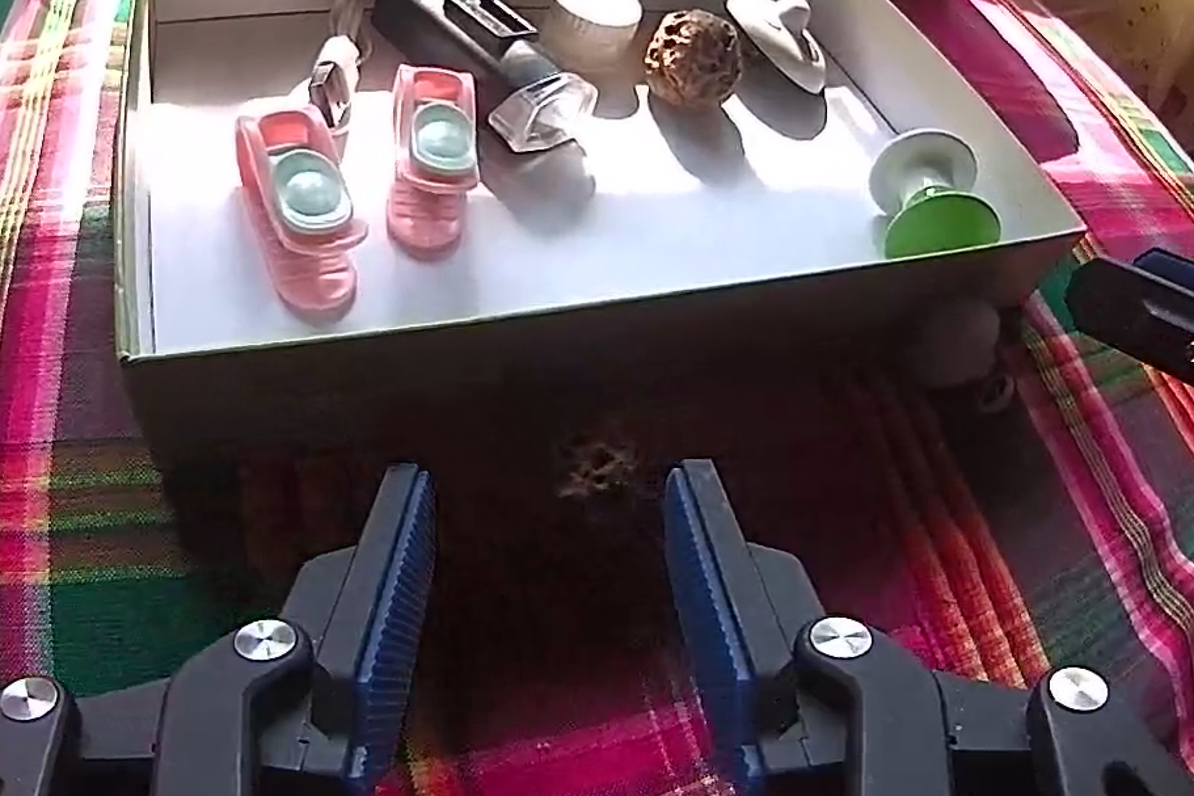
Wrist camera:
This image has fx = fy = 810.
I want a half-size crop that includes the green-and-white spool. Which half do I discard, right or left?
Left

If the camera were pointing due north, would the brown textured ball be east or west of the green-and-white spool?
West

